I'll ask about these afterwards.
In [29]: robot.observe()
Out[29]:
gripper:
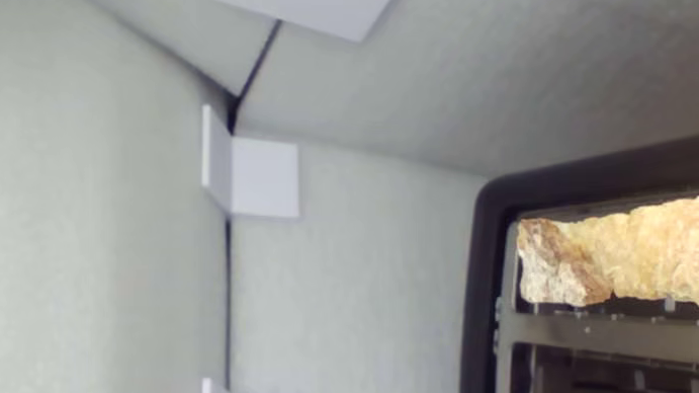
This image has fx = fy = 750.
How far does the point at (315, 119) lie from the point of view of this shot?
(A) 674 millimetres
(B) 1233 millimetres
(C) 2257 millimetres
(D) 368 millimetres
(A) 674 millimetres
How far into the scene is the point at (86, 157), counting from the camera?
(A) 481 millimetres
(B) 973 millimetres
(A) 481 millimetres
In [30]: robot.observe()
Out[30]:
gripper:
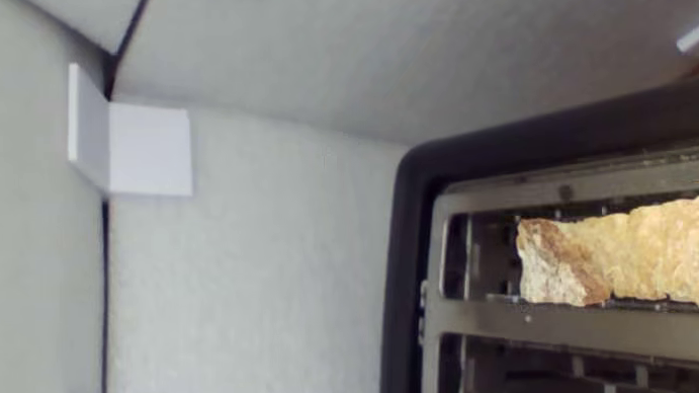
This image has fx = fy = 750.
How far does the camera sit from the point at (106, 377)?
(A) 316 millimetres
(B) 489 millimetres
(B) 489 millimetres
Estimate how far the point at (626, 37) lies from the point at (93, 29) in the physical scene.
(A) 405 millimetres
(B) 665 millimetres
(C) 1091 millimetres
(A) 405 millimetres
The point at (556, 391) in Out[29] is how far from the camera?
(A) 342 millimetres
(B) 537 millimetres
(B) 537 millimetres
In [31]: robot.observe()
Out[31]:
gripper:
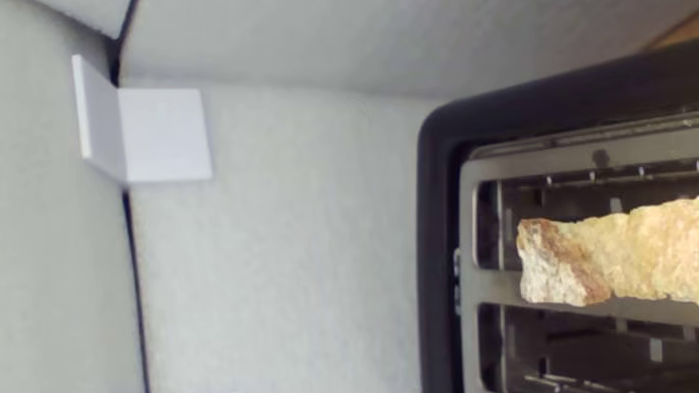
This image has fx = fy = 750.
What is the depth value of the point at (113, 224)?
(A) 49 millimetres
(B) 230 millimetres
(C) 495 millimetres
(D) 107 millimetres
(C) 495 millimetres
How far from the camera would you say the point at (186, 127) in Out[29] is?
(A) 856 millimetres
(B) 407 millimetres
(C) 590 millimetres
(C) 590 millimetres
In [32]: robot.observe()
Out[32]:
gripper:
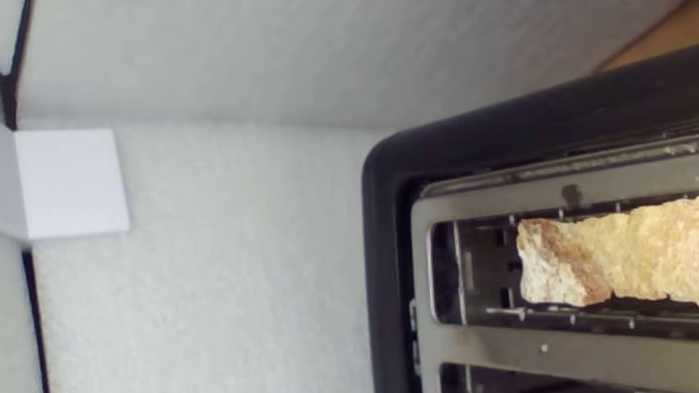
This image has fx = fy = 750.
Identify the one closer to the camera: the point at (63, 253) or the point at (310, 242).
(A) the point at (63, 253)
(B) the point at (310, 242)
(A) the point at (63, 253)
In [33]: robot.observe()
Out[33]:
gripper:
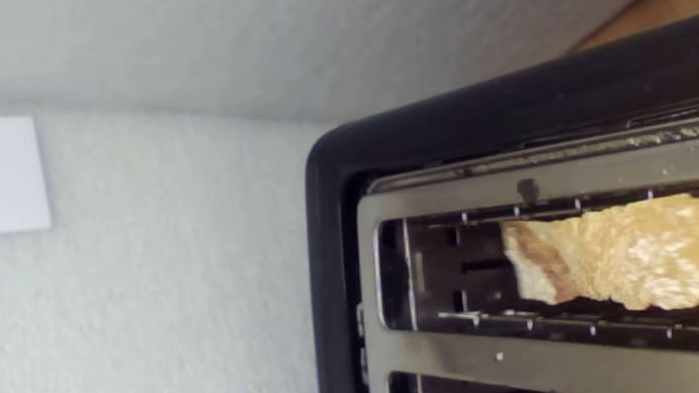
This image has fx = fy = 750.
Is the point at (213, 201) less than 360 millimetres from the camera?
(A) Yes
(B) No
(B) No
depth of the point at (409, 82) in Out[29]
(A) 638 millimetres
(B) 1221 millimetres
(A) 638 millimetres
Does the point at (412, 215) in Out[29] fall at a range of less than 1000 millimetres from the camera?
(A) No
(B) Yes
(B) Yes
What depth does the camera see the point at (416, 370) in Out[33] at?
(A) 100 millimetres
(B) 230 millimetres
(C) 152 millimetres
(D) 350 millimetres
(D) 350 millimetres
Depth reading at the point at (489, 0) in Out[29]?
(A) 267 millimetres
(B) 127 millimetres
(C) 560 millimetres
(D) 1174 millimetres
(C) 560 millimetres
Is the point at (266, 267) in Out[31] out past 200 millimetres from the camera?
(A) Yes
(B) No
(A) Yes
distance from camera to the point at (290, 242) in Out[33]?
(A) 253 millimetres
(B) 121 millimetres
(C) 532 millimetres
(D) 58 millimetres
(C) 532 millimetres
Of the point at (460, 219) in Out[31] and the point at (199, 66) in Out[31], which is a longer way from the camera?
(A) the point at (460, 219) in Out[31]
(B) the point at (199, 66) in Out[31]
(B) the point at (199, 66) in Out[31]
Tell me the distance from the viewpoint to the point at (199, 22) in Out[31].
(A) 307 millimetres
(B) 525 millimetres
(B) 525 millimetres
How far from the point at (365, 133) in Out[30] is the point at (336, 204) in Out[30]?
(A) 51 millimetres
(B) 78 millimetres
(B) 78 millimetres
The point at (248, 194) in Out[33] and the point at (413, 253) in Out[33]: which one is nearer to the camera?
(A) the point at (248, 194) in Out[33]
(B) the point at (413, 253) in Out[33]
(B) the point at (413, 253) in Out[33]
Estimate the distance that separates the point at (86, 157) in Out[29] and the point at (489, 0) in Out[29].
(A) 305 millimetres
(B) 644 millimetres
(A) 305 millimetres
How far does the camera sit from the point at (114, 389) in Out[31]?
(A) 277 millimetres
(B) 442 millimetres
(B) 442 millimetres
